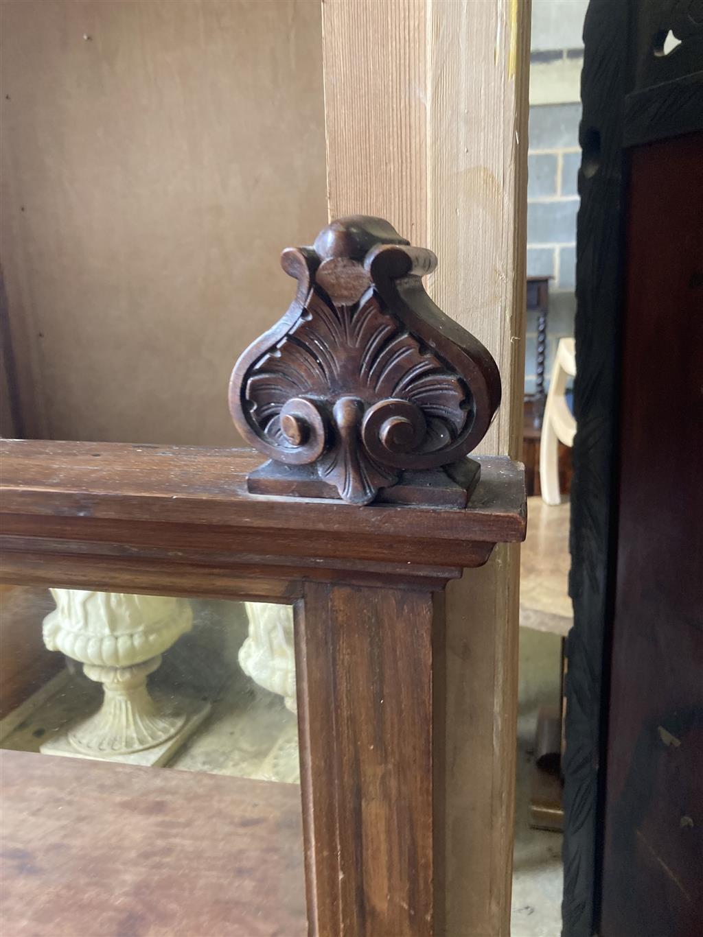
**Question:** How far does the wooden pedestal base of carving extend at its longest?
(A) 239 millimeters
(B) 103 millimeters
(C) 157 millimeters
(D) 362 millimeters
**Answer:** B

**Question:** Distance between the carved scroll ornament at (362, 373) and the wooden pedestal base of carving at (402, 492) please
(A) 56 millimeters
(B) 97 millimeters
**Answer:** A

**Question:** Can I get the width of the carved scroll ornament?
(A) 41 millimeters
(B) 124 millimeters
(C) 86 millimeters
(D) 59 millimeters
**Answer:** B

